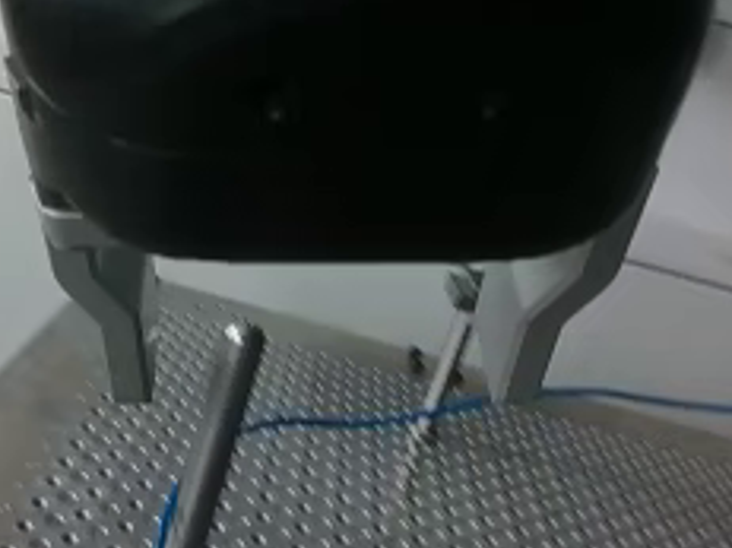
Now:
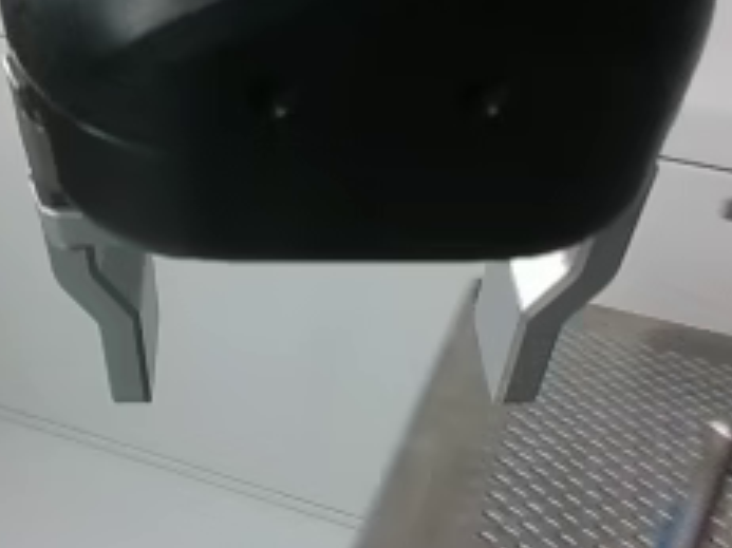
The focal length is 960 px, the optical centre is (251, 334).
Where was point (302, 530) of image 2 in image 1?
out of view
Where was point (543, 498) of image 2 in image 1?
[113, 483]
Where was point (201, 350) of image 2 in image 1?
out of view
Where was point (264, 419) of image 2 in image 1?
out of view
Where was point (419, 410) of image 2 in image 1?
out of view
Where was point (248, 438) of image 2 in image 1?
out of view
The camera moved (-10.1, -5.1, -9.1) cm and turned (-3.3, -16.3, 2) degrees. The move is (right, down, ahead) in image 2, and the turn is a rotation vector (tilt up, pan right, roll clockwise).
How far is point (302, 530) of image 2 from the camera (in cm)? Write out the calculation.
In image 1: out of view, so can't triangulate
Depth ≈ 156.5 cm
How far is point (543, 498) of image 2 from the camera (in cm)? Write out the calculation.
In image 1: (113, 483)
Lens distortion: small
Without the rotation = (113, 483) rotated by (3.3, 16.3, -2) degrees = (392, 426)
Shift in x = 392 − 543 = -151 px
Pixels from centre = 392 − 251 = 141 px
Depth = (focal length × move right − pixels from centre × move ahead) ÷ shift = (960 × (-10.1) − 141 × (-9.1)) ÷ (-151) = (-9696 − (-1283.1)) ÷ (-151) = -8412.9 ÷ (-151) = 55.7 cm
